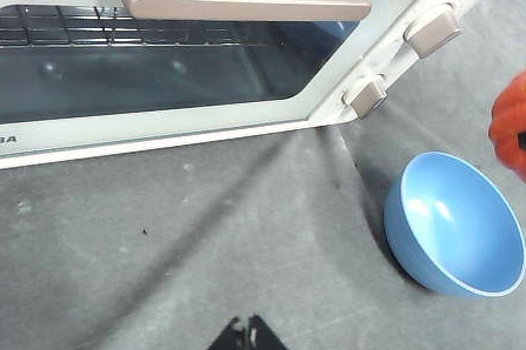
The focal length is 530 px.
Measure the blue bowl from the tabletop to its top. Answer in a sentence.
Its top is 55 mm up.
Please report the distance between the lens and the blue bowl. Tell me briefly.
528 mm, roughly.
